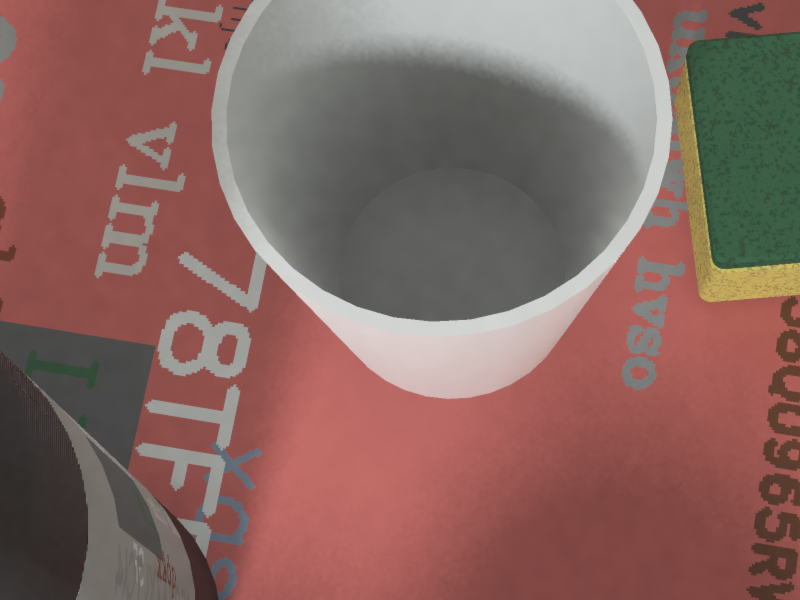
Operator: What's the as-the-crow-flies distance from point 609,256 to the cup at 442,170? Use m.
Robot: 0.127
Operator: What's the distance from my viewpoint to the cup at 442,170? Use m.
Robot: 0.461
Operator: Compute the depth of point 609,256 in camera coordinates. Use m.
Robot: 0.340
Operator: How far back is point 517,123 relative to point 9,530, as seen by the camera? Use m.
Robot: 0.179
Operator: What is the depth value of point 561,267? Use m.
Robot: 0.452
Operator: How far is point 334,567 to point 517,123? Use m.
Robot: 0.118
Operator: Looking at this photo, what's the depth of point 791,219? Use m.
Robot: 0.420
Operator: How far does the camera sit from point 334,567? Use m.
Robot: 0.437
